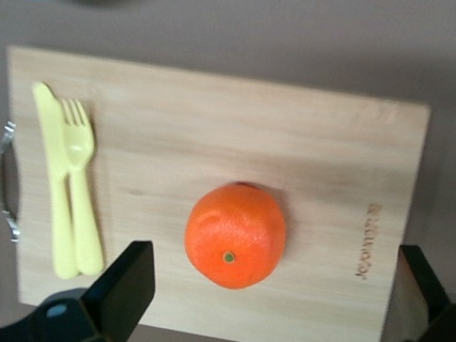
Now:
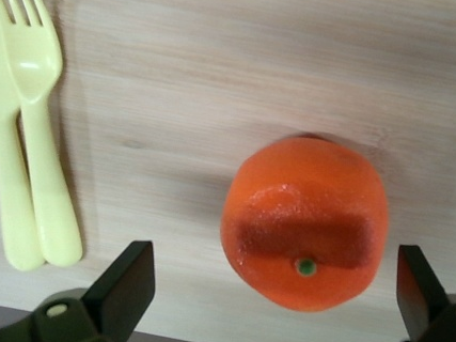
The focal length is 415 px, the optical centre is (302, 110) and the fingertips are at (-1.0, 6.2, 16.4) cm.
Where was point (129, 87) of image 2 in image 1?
[133, 158]
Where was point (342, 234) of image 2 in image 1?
[249, 238]
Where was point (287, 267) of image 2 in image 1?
[218, 258]
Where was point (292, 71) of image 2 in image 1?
[227, 145]
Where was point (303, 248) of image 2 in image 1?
[227, 247]
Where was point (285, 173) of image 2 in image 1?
[217, 204]
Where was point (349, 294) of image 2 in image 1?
[258, 276]
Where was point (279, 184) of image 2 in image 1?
[213, 210]
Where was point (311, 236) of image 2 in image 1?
[231, 240]
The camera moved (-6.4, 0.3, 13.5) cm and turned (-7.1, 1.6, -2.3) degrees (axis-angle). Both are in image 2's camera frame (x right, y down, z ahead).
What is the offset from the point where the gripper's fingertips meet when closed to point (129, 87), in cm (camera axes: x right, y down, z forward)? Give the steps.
Same point in image 1: (133, 158)
Lens distortion: small
With the camera's turn undone = (133, 158) rotated by (7.1, -1.6, 2.3) degrees = (120, 100)
Shift in y = 100 - 87 = 13 px
Pixels from centre = 100 - 110 = -10 px
Depth = (focal length × move down - pixels from centre × move ahead) / shift = (415 × 0.3 - (-10) × 13.5) / 13 = (124.5 - (-135)) / 13 = 259.5 / 13 = 20.0 cm
Right of the camera = (x - centre x) × depth / focal length = (129 - 302) × 20.0 / 415 = -8.3 cm
Down from the camera = (y - centre y) × depth / focal length = (87 - 110) × 20.0 / 415 = -1.1 cm
From the fingertips = (right, down, depth) - fingertips = (-8.3, -1.1, 20.0) - (-1.0, 6.2, 16.4) = (-7.3, -7.3, 3.6) cm
If I closed now, would that point be between the fingertips? no
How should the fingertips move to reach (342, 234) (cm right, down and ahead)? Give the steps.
Same point in image 1: (249, 238)
Lens distortion: small
With the camera's turn undone = (249, 238) rotated by (7.1, -1.6, 2.3) degrees = (235, 182)
Shift in x = 235 - 342 = -107 px
Pixels from centre = 235 - 302 = -67 px
Depth = (focal length × move right - pixels from centre × move ahead) / shift = (415 × (-6.4) - (-67) × 13.5) / (-107) = (-2656 - (-904.5)) / (-107) = -1751.5 / (-107) = 16.4 cm
Right of the camera = (x - centre x) × depth / focal length = (342 - 302) × 16.4 / 415 = 1.6 cm
Down from the camera = (y - centre y) × depth / focal length = (234 - 110) × 16.4 / 415 = 4.9 cm
From the fingertips = (right, down, depth) - fingertips = (1.6, 4.9, 16.4) - (-1.0, 6.2, 16.4) = (2.6, -1.3, 0.0) cm
If I closed now, would that point be between the fingertips? maybe
